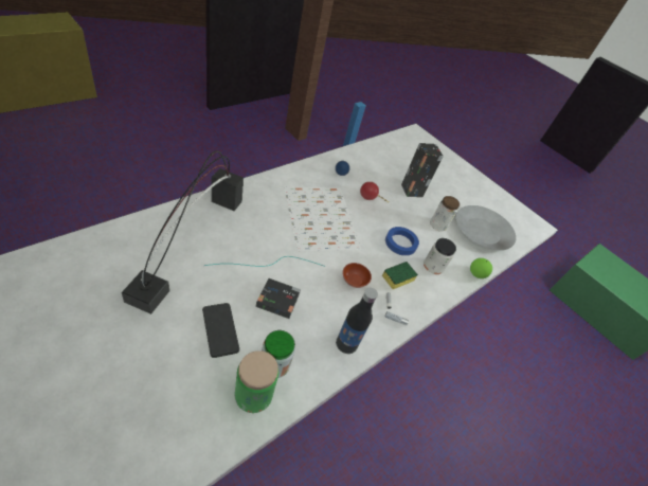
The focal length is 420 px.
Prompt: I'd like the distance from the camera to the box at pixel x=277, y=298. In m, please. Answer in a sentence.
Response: In camera coordinates, the box at pixel x=277, y=298 has a depth of 1.12m.

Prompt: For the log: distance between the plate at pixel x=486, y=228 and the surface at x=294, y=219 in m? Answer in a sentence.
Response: From the plate at pixel x=486, y=228 to the surface at x=294, y=219 it is 0.71m.

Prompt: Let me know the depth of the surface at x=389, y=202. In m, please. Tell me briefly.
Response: The scene depth at the surface at x=389, y=202 is 1.53m.

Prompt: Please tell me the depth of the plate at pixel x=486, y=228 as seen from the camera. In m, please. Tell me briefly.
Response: The plate at pixel x=486, y=228 is at a depth of 1.53m.

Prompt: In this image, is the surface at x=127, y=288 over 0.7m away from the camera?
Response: yep

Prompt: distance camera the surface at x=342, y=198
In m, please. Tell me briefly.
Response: From the lens, the surface at x=342, y=198 is about 1.49m away.

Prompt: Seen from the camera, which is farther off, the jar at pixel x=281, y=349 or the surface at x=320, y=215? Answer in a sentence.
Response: Between the jar at pixel x=281, y=349 and the surface at x=320, y=215, the object deeper in the scene is the surface at x=320, y=215.

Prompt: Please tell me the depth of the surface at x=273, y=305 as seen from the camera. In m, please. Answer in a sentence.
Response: The z-distance from the camera to the surface at x=273, y=305 is 1.10m.

